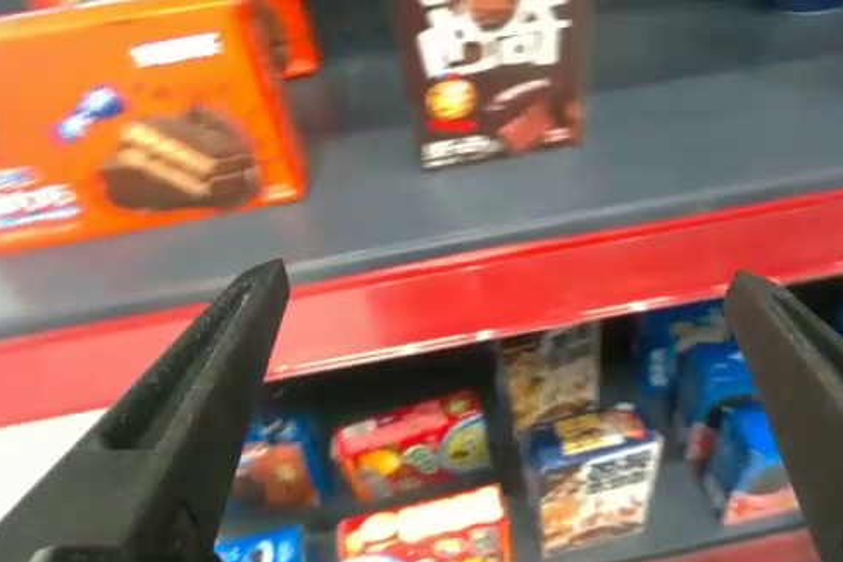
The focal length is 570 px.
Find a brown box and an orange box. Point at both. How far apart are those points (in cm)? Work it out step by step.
Brown box: pixel (493, 78), depth ≈ 28.1 cm
Orange box: pixel (107, 128), depth ≈ 26.0 cm
Difference in the image plane ≈ 18.3 cm
Depth difference = 28.1 − 26.0 = 2.1 cm
Straight-line distance = √(difference in the image plane² + depth difference²) = √(18.3² + 2.1²) = 18.4 cm
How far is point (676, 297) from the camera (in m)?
0.273
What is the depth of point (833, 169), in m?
0.276
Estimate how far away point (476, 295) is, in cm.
26.1
